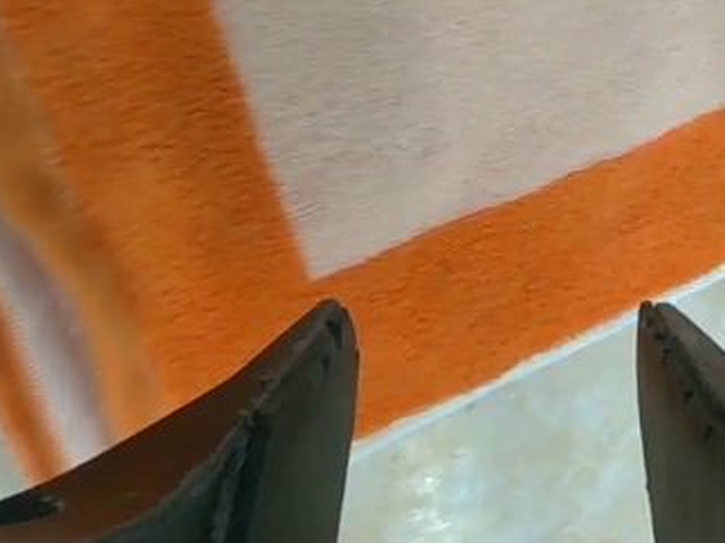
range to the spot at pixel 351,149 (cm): 22.0
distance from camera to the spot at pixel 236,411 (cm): 10.3
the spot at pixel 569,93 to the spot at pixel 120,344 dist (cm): 12.0
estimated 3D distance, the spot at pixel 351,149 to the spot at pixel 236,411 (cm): 12.5
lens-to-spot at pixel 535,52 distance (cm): 22.7
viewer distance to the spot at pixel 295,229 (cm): 22.2
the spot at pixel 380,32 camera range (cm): 21.1
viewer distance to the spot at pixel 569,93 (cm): 23.6
